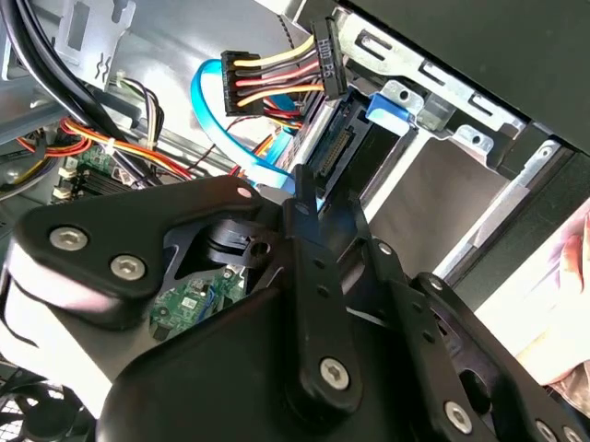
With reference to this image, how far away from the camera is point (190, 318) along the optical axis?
0.379 metres

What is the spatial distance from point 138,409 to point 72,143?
0.274 m

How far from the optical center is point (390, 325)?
0.091m

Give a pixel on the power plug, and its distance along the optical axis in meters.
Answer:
[324,57], 0.109 meters

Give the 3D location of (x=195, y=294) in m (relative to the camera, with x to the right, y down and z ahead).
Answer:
(-0.098, 0.075, 0.363)

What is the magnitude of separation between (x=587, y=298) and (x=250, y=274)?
1.258 ft

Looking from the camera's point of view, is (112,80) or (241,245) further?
(112,80)

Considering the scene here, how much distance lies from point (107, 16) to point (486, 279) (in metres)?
0.248

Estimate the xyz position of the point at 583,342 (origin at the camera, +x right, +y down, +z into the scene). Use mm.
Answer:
(327, 139, 408)

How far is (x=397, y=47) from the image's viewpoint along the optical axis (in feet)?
0.395

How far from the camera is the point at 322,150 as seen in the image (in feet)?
0.519

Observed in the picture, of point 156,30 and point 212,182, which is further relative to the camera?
point 156,30

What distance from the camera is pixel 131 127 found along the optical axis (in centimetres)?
29.5

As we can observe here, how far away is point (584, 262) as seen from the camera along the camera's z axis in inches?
13.13

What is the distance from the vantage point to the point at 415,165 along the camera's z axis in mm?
277

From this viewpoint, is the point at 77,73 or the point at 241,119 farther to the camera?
the point at 241,119

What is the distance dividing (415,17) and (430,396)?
0.353 ft

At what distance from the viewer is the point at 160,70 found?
0.281 m
